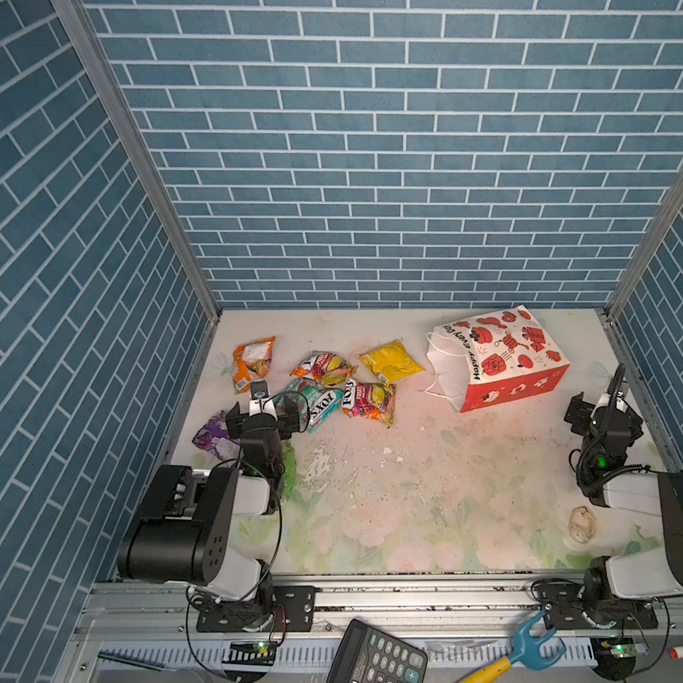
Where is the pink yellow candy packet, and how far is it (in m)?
(375, 400), 0.970 m
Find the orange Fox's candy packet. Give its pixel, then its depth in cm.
(327, 369), 105.8 cm
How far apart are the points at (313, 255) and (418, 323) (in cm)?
35.7
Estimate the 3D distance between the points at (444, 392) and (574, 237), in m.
0.528
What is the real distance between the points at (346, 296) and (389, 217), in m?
0.304
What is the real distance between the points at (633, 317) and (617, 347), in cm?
9.9
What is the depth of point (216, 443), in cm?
90.5
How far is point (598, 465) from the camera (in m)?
0.734
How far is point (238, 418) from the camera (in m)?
0.825
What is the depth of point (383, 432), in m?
0.986
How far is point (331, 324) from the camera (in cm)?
123.7
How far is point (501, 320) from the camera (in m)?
1.064
